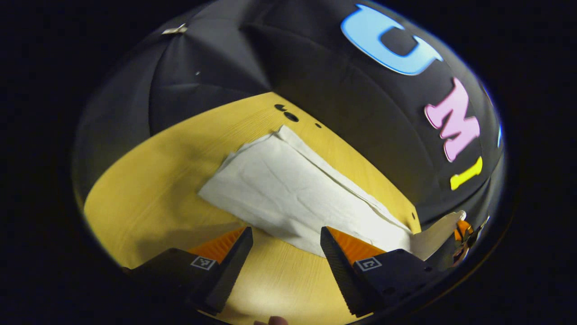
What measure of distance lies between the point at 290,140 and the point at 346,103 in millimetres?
285

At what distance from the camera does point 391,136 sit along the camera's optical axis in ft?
1.406

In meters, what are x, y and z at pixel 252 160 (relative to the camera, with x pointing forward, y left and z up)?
(0.206, 0.052, 0.007)

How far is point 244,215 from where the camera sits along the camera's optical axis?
14.9 centimetres

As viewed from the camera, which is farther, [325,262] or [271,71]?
[271,71]

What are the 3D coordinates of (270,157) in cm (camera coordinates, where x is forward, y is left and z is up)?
(23.1, 2.9, 1.4)

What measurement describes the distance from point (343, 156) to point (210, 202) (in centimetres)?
40.7

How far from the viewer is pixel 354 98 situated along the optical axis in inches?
15.28

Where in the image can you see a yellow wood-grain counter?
[148, 198]

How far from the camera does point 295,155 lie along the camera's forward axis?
0.271m

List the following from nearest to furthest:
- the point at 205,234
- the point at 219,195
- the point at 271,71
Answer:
the point at 205,234, the point at 219,195, the point at 271,71

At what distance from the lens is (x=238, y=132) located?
0.800 feet

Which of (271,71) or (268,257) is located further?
(271,71)

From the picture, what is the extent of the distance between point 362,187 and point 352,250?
33.6 centimetres

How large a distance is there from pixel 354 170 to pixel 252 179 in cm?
35.0

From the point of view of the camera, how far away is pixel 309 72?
375 millimetres

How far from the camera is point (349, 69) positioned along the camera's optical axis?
312 mm

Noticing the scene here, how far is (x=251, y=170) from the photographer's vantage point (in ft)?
0.633
